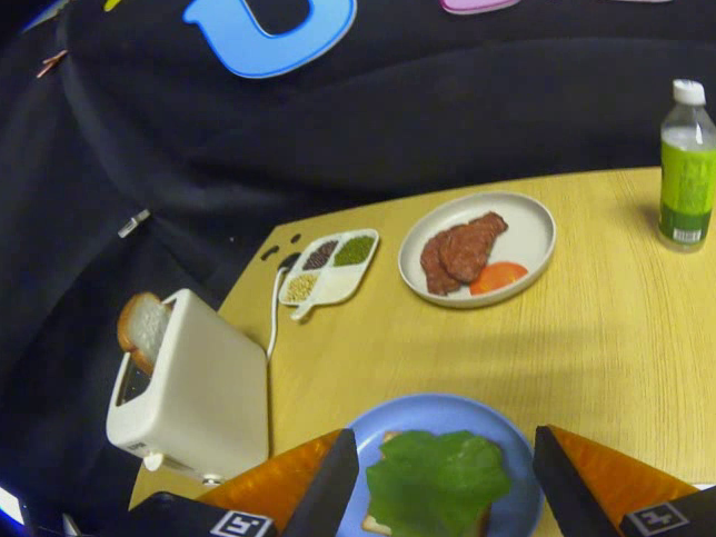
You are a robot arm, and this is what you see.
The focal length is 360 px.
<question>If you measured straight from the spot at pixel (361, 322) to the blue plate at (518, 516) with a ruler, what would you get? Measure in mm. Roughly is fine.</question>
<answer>approximately 322 mm</answer>
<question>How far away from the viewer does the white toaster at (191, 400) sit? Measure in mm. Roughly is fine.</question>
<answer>approximately 317 mm</answer>
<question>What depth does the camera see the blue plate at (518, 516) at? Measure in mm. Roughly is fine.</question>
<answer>approximately 192 mm</answer>
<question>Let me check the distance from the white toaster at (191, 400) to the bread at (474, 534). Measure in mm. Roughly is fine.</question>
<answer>approximately 289 mm</answer>
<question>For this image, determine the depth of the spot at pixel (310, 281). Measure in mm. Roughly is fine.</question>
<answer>approximately 570 mm</answer>
